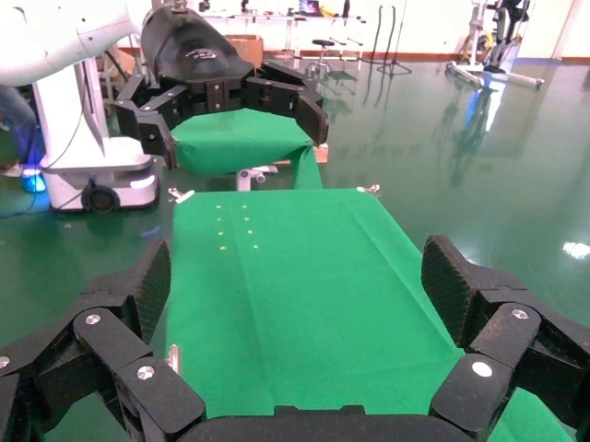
the surface at (581, 220) depth value (meters) = 2.28
the tabletop @ (293, 284) depth value (meters) = 0.85
the surface at (22, 209) depth value (meters) = 2.20
the surface at (574, 273) depth value (meters) = 1.90
the surface at (589, 292) depth value (meters) = 1.79
